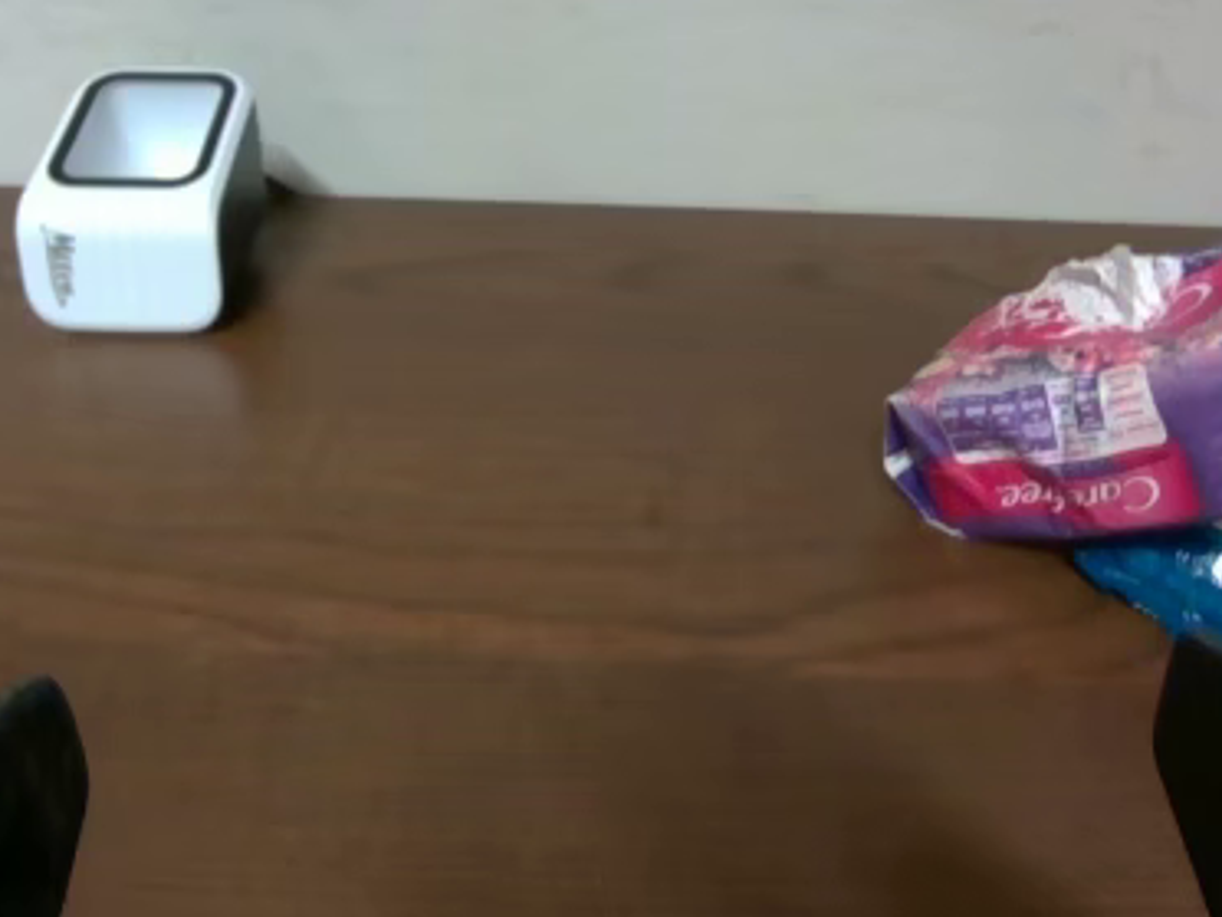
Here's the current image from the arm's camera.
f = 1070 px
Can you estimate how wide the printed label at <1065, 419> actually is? 0.026 m
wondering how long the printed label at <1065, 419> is 0.063 m
